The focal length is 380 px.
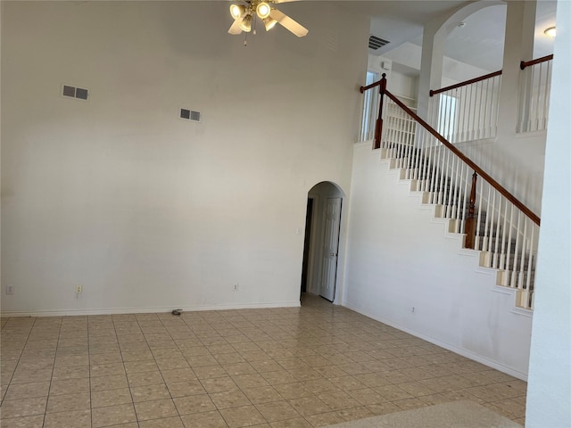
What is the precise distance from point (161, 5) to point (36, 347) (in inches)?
195

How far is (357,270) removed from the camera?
7043mm

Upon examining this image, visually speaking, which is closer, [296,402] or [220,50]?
[296,402]

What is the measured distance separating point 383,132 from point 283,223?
2.47 m

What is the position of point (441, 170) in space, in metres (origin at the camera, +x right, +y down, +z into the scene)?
(2.58, -0.72, 6.28)

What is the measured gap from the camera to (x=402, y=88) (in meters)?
10.3

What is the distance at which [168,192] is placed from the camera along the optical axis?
19.2 ft

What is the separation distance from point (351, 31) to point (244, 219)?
13.9 ft

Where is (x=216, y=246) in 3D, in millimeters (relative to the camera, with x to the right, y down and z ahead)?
(-1135, 535, 6234)

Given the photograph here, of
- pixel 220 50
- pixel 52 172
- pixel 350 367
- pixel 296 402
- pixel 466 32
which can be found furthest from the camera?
pixel 466 32

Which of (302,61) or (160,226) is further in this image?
(302,61)

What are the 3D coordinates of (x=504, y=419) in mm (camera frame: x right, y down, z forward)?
(948, 890, 1644)

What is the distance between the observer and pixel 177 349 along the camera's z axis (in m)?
4.40

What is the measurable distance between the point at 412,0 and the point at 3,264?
310 inches

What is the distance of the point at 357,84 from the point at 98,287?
5.80 metres

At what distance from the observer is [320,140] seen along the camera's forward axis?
23.2 feet

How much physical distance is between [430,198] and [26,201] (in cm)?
572

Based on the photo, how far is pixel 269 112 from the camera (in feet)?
21.7

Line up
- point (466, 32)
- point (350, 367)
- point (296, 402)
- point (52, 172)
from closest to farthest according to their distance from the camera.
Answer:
1. point (296, 402)
2. point (350, 367)
3. point (52, 172)
4. point (466, 32)

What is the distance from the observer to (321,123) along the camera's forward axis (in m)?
7.07

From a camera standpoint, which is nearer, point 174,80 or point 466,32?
point 174,80

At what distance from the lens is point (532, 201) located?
17.3 feet

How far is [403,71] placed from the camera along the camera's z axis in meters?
10.0
